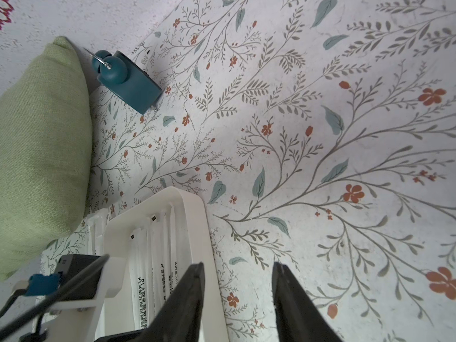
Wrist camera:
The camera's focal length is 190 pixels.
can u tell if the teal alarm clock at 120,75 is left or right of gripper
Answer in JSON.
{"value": "left"}
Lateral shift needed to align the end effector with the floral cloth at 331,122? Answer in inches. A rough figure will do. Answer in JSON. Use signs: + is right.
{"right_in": 4}
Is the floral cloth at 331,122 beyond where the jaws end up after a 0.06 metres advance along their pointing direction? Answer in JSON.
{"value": true}
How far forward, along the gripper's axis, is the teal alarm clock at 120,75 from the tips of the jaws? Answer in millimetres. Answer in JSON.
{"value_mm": 249}
